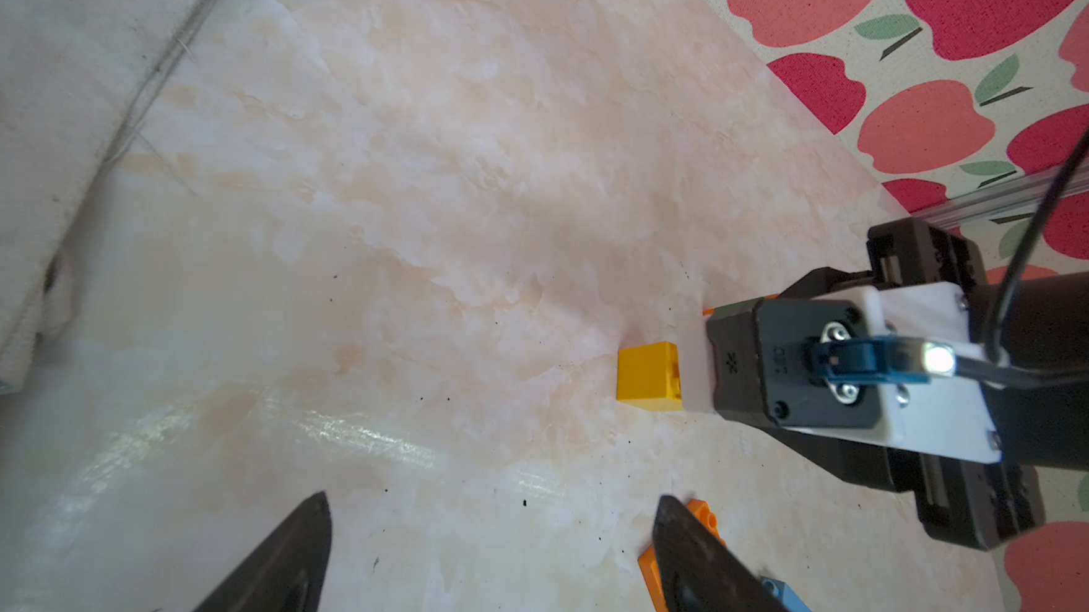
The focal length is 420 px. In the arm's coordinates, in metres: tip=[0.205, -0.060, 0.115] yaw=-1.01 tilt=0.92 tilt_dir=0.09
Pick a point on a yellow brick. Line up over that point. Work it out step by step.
Yellow brick: pixel (646, 398)
Spot straight below the gripper: (367, 472)
Error right in the picture ≈ 0.159 m
Error up in the picture ≈ 0.033 m
Picture right, in the arm's axes = (cos(yaw), sin(yaw)) = (cos(-1.01), sin(-1.01)) = (0.532, -0.847)
Picture up, in the arm's axes = (-sin(yaw), cos(yaw)) = (0.847, 0.532)
Move = error right · picture right + error up · picture up = 0.159 · (0.532, -0.847) + 0.033 · (0.847, 0.532) = (0.113, -0.117) m
Target = tip + move = (0.205, -0.060) + (0.113, -0.117) = (0.318, -0.177) m
Length of the move = √(0.113² + (-0.117)²) = 0.163 m
Lined up already (within 0.02 m)? 0.163 ≥ 0.02, so no
